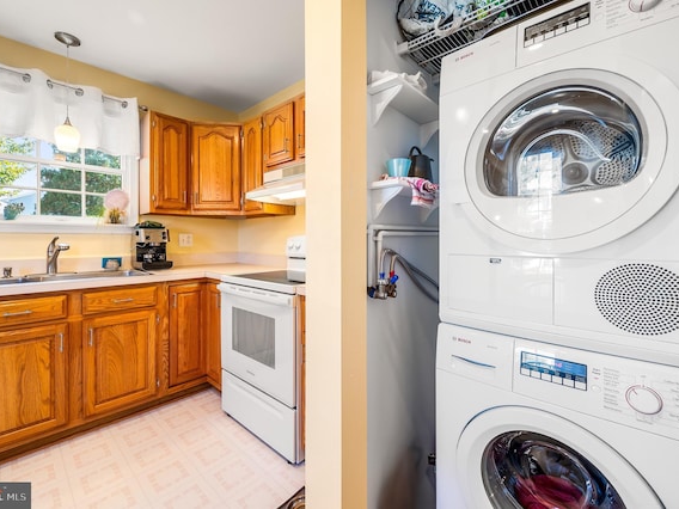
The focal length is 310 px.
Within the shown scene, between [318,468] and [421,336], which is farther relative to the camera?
[421,336]

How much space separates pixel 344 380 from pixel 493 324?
0.47 metres

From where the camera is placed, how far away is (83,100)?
2.19 m

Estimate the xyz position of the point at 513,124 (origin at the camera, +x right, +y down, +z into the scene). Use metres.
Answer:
(0.49, -0.37, 0.90)

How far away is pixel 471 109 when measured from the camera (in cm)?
93

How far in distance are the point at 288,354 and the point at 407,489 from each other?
2.54 ft

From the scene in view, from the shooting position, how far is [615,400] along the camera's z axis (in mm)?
716

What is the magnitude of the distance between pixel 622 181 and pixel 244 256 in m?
2.89

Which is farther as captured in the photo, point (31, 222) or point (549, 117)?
point (31, 222)

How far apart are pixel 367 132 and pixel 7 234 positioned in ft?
8.11

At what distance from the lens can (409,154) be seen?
1.31 metres

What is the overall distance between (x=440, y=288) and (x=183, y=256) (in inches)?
98.1

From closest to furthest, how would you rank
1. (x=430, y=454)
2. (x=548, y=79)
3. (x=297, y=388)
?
1. (x=548, y=79)
2. (x=430, y=454)
3. (x=297, y=388)

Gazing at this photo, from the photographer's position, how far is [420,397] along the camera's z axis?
1333mm

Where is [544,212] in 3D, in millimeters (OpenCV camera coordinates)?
(518, -107, 803)

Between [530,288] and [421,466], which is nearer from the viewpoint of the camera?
[530,288]

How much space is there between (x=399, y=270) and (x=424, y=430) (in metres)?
0.72

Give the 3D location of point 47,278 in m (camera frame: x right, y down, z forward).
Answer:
(-1.91, 0.16, 1.98)

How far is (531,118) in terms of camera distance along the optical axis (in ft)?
2.88

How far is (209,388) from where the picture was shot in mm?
2458

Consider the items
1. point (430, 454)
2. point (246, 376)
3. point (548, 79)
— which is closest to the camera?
point (548, 79)

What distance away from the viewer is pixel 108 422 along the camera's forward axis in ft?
6.41

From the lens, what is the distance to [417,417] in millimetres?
1314
